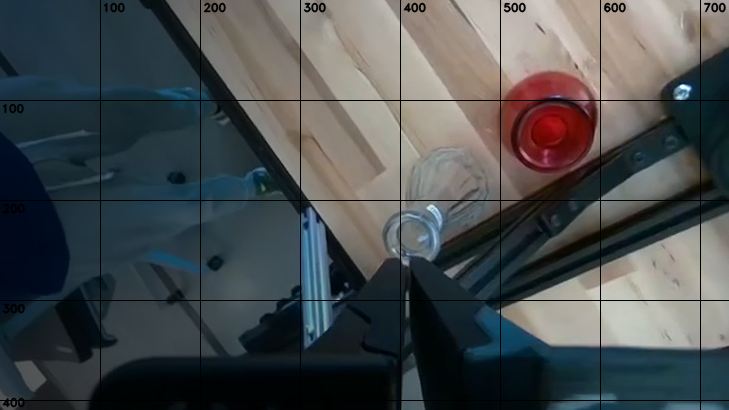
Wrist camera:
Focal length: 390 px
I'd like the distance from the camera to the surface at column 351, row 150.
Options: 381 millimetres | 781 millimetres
381 millimetres
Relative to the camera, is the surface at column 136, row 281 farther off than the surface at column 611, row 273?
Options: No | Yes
Yes
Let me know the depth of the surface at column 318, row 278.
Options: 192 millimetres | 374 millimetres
374 millimetres
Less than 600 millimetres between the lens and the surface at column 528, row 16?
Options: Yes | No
Yes
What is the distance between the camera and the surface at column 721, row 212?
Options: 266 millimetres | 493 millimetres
266 millimetres
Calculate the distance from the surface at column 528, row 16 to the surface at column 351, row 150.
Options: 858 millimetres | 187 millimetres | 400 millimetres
187 millimetres
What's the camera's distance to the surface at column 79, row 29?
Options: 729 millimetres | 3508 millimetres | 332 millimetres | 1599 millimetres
1599 millimetres
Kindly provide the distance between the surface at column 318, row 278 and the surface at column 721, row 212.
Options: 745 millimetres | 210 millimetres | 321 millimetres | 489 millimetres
321 millimetres
